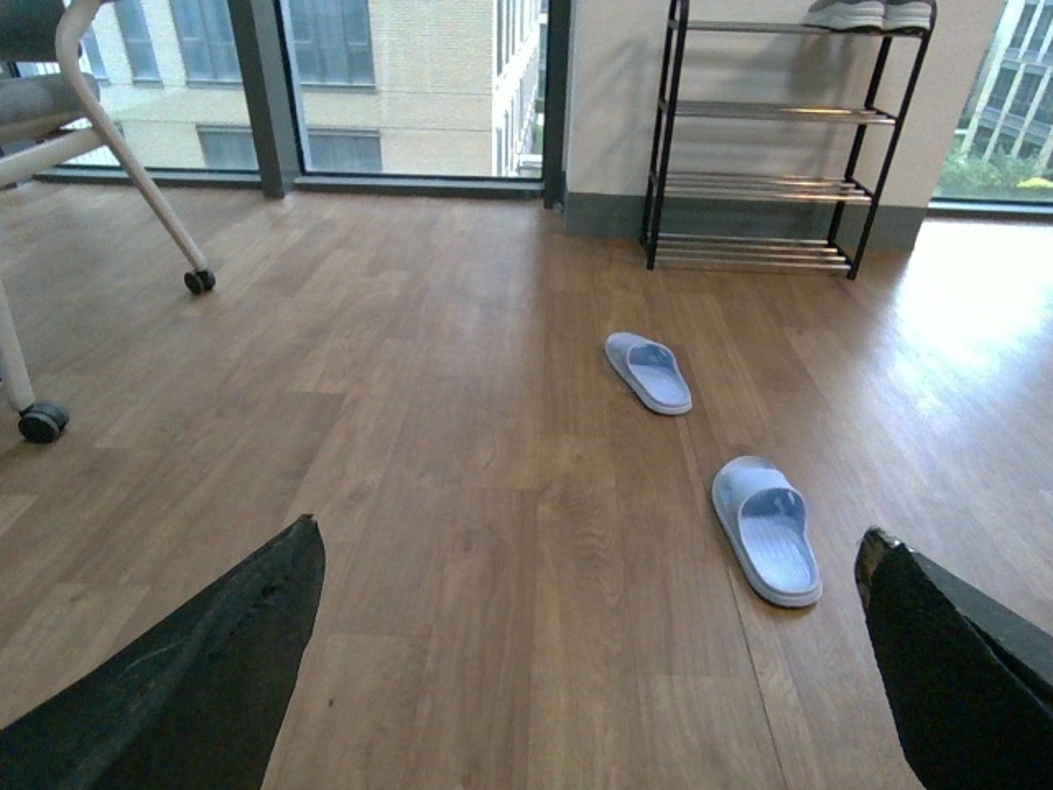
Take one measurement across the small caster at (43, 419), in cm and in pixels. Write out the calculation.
Real size ≈ 6.1 cm
Opposite edges: (43, 402), (43, 443)
Size in the image = 443 − 402 = 41 px
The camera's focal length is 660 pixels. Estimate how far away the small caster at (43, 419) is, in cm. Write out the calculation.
Distance from the camera = focal length × real size ÷ size in the image = 660 × 6.1 ÷ 41 = 98.2 cm
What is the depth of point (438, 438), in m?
0.98
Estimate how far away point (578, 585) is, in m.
0.75
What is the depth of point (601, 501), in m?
0.87
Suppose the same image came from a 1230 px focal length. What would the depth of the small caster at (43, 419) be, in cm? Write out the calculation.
Distance from the camera = focal length × real size ÷ size in the image = 1230 × 6.1 ÷ 41 = 183.0 cm
